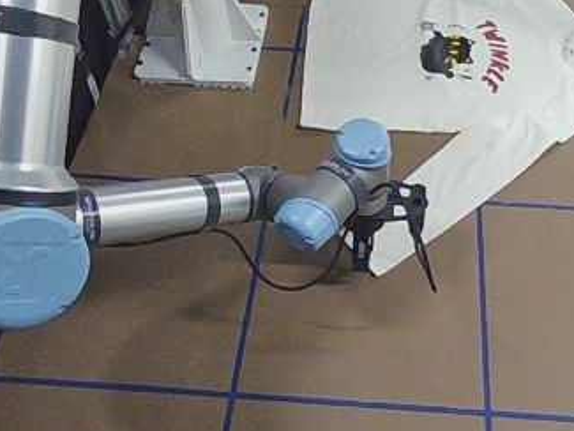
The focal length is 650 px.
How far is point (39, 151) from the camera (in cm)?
59.0
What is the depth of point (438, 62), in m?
1.448
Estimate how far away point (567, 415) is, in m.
1.004
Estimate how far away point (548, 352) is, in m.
1.063
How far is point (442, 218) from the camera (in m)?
1.213
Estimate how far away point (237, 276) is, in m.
1.146
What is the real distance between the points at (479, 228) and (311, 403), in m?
0.441
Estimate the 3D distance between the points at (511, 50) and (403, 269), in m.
0.631
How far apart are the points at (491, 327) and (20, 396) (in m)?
0.759
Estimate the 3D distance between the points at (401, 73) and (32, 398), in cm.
94.3
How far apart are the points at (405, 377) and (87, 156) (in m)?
0.763
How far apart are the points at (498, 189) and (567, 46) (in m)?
0.449
